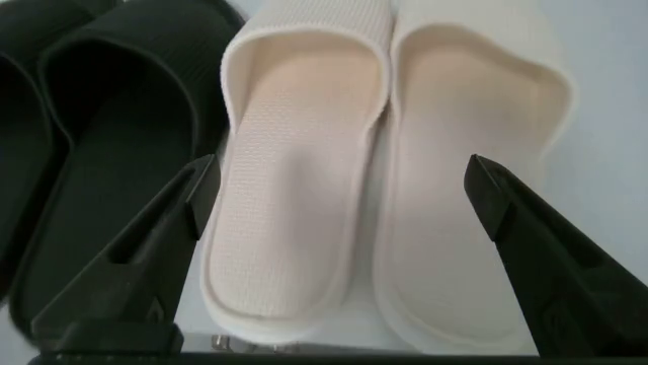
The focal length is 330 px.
the spot at (323, 237) camera range:
17.8 cm
closer one (the spot at (108, 103), the spot at (132, 30)):
the spot at (132, 30)
estimated depth of the spot at (325, 295):
16.7 cm
the spot at (347, 239) range from camera:
17.7 cm
the spot at (578, 205) depth from viewpoint:
18.2 cm
estimated 3D distance, the spot at (325, 295) to the spot at (323, 237):
3.0 cm
